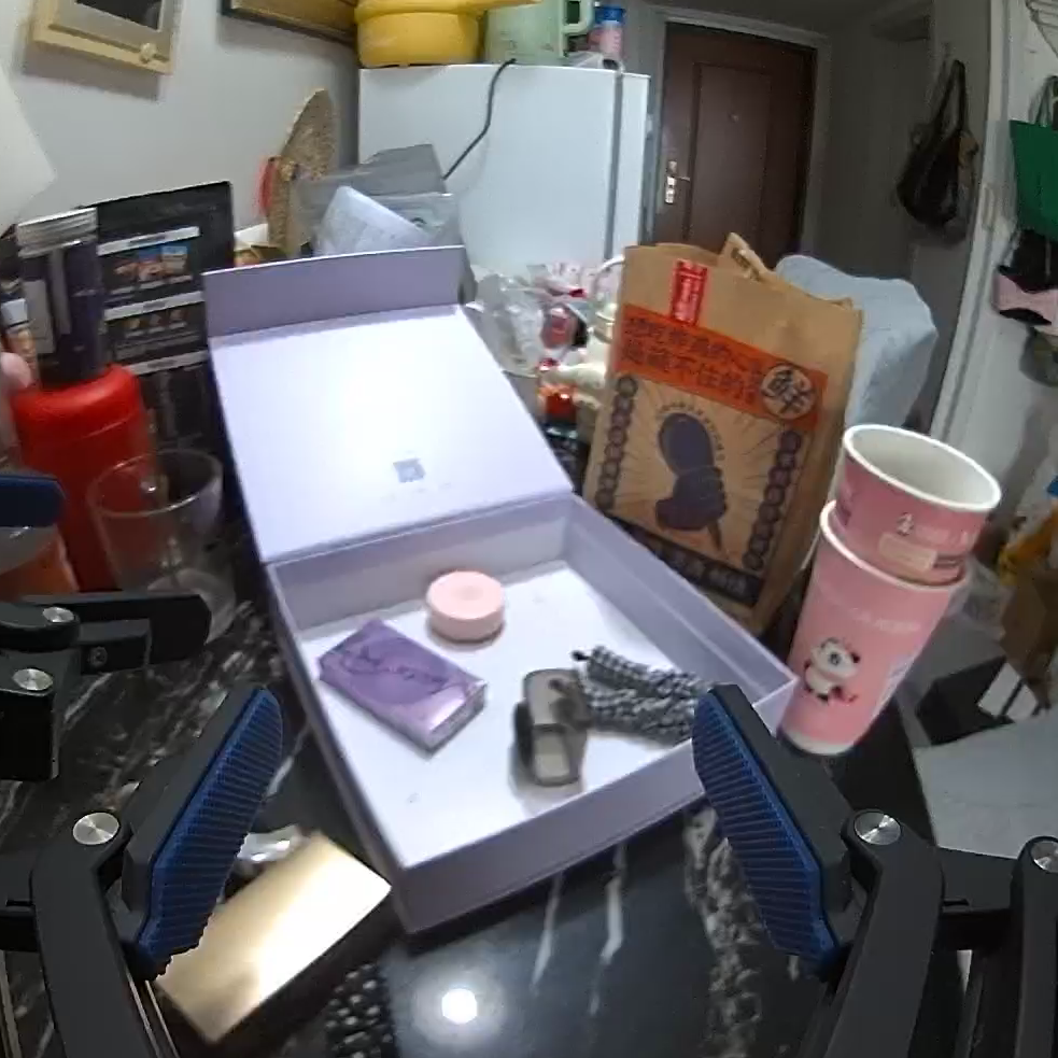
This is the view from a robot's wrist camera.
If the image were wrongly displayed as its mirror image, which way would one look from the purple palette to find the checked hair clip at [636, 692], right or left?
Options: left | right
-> left
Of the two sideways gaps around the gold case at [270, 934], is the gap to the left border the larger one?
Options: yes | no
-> no
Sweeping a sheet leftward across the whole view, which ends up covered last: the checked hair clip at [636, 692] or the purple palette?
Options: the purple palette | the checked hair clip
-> the purple palette
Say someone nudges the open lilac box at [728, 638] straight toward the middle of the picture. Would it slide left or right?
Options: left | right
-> left
